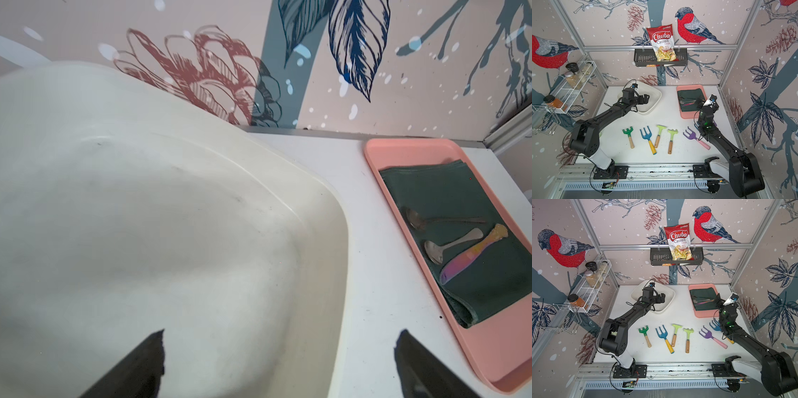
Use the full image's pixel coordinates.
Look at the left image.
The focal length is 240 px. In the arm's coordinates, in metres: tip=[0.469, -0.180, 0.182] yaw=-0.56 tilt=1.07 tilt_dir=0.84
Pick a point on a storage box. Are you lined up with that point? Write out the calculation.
Storage box: pixel (128, 175)
Where the gripper would land, going straight down: (229, 360)
Gap right in the picture ≈ -0.140 m
Gap up in the picture ≈ 0.175 m
Picture right, in the arm's axes = (cos(yaw), sin(yaw)) = (cos(-0.56), sin(-0.56)) = (0.847, -0.531)
Picture up, in the arm's axes = (-sin(yaw), cos(yaw)) = (0.531, 0.847)
Move = gap right * picture right + gap up * picture up = -0.140 * (0.847, -0.531) + 0.175 * (0.531, 0.847) = (-0.026, 0.223) m
Goal = tip + move = (0.469, -0.180) + (-0.026, 0.223) = (0.443, 0.043) m
Length of the move = sqrt((-0.026)^2 + 0.223^2) = 0.225 m
Lined up (within 0.02 m)? 0.225 >= 0.02, so no
